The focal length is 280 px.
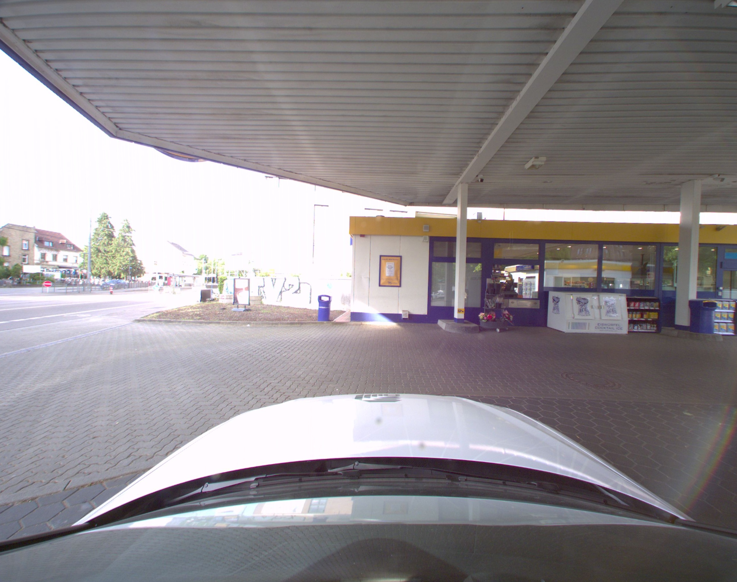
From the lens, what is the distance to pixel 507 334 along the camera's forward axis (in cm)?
776

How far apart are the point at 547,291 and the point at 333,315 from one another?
8152mm

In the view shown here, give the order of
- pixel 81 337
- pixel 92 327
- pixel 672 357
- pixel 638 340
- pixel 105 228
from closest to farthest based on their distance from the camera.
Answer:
pixel 672 357 → pixel 638 340 → pixel 81 337 → pixel 92 327 → pixel 105 228

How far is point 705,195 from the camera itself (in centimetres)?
942

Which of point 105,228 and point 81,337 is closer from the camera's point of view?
point 81,337

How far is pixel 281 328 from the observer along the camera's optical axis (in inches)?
350

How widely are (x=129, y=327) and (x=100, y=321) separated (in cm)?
322

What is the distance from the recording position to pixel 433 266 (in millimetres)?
9388

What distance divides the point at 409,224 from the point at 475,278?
9.37 feet

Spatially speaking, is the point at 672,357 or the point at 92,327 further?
the point at 92,327

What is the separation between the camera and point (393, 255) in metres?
9.38

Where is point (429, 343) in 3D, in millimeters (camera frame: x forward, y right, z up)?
(6649, 1355, -1296)

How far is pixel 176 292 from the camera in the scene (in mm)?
33185

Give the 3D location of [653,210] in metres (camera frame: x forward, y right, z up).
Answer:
(10.55, 10.72, 3.00)

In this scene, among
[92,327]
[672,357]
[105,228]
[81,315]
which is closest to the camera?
[672,357]

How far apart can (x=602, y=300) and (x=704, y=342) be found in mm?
2378

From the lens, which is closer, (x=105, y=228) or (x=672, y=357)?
(x=672, y=357)

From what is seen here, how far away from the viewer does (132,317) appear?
1319 centimetres

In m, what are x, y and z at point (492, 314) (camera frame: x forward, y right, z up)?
(9.11, 3.93, -0.81)

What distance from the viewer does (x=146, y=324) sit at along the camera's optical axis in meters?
10.5

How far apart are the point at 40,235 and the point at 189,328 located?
307 ft

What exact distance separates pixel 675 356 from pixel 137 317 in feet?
61.1

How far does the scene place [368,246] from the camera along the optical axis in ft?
30.9
